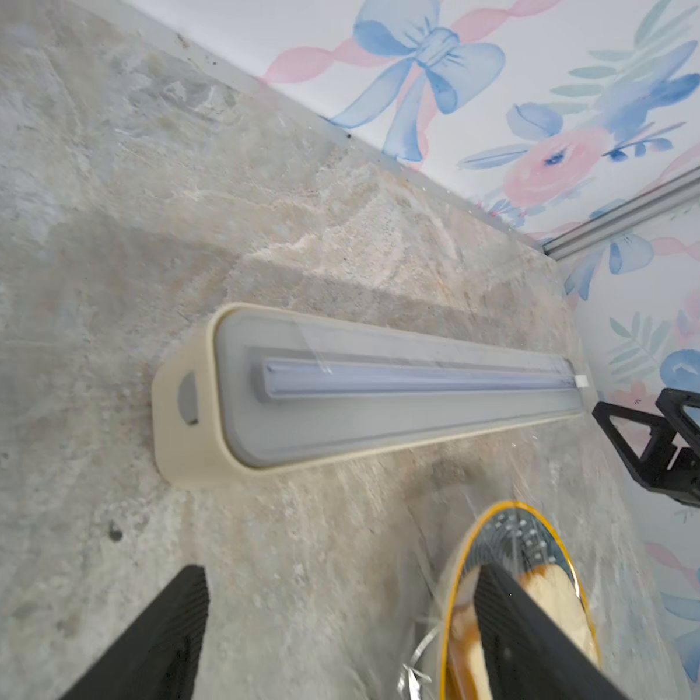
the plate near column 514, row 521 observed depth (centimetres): 27.0
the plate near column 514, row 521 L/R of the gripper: right
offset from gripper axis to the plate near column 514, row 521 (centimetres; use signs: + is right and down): [11.7, 12.9]
